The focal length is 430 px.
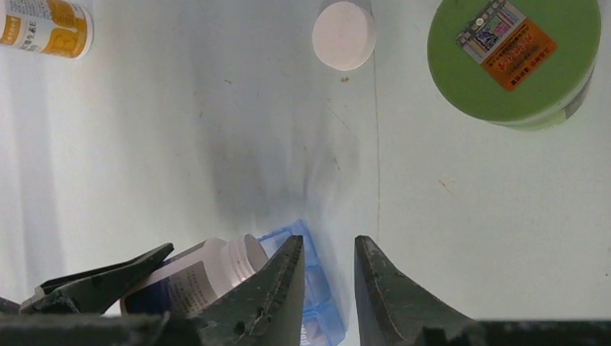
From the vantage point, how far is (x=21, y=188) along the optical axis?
0.509 meters

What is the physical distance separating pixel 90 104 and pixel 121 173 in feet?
0.256

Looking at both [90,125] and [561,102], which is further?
[90,125]

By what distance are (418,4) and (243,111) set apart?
14.3 cm

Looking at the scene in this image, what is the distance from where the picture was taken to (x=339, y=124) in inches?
10.93

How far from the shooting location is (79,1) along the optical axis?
42.3cm

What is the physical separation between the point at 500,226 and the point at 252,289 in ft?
0.577

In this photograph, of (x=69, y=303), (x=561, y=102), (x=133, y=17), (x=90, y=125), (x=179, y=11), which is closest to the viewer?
(x=561, y=102)

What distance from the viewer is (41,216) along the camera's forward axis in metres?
0.490

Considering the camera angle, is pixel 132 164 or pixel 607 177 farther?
pixel 132 164

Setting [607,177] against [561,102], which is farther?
[607,177]

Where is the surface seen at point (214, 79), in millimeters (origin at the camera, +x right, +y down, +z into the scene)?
(-69, -71, 335)

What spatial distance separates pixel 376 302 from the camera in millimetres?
86

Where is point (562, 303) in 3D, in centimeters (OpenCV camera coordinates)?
(13.4, 6.8, 21.0)

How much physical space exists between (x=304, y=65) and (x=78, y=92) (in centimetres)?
26.5

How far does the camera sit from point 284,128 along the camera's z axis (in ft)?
0.989

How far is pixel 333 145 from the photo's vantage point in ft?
0.921

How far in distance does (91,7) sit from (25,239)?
284 millimetres

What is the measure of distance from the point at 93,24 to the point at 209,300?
30.8 cm

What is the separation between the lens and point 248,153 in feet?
1.050

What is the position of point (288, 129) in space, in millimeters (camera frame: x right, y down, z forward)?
(-11, -30, 300)

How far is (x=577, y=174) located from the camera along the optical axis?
204 mm

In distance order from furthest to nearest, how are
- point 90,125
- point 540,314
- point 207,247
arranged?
point 90,125
point 207,247
point 540,314
